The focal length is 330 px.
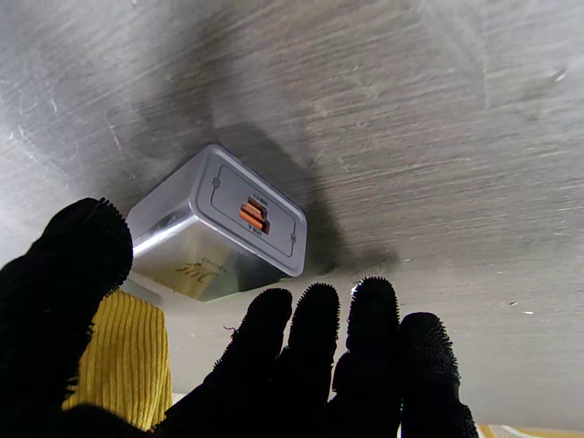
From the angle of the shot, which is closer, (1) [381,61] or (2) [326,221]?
(1) [381,61]

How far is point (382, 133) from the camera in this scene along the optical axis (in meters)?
0.10

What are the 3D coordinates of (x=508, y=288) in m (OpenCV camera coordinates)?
(0.096, 0.031, 0.156)

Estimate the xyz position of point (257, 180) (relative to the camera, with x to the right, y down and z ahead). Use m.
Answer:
(-0.012, -0.012, 0.107)

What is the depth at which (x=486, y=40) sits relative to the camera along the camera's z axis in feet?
0.24

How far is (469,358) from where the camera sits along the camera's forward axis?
0.24 meters

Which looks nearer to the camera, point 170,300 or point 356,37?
point 356,37

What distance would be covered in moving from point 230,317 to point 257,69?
18.4 cm

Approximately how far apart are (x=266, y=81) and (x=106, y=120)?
5.3cm

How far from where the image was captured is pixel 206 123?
0.10 metres

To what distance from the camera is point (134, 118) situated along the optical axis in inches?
3.87

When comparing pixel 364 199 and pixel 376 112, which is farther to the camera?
pixel 364 199

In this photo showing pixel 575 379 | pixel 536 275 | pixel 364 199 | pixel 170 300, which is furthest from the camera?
pixel 575 379

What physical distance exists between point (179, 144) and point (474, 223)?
104mm

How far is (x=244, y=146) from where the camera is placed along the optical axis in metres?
0.10

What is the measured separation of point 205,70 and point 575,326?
214mm

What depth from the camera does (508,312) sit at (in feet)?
0.58

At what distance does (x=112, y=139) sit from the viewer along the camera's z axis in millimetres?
106

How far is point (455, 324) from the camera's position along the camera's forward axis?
7.77 inches

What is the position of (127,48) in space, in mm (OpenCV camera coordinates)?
(-41, -42, 81)

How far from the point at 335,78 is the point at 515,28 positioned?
3.6cm

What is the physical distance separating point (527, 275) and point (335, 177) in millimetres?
98

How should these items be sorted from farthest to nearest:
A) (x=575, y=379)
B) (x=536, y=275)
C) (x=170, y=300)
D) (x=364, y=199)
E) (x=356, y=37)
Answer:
(x=575, y=379)
(x=170, y=300)
(x=536, y=275)
(x=364, y=199)
(x=356, y=37)
